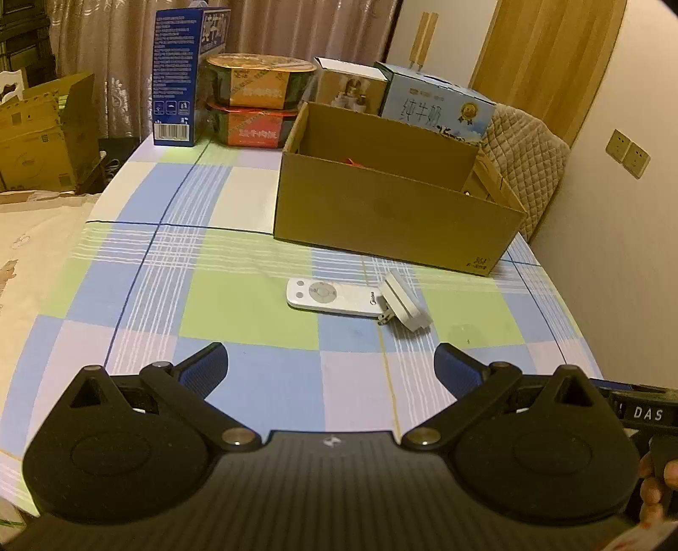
Relative to the camera, the point at 421,236 sits at a depth of 402 mm.
The z-distance from the camera to the point at 208,180 is 482 mm.
Looking through the camera, the point at 545,388 is about 68 mm away.
Along the camera's viewing axis, the point at 107,43 is 956 mm out.
The vector from the point at 107,43 to the point at 208,180 has a length of 1421 mm.
The point at 151,47 is farther from the camera than the point at 187,330 by 761 mm.
The camera sees the point at 465,100 at a depth of 566 mm.
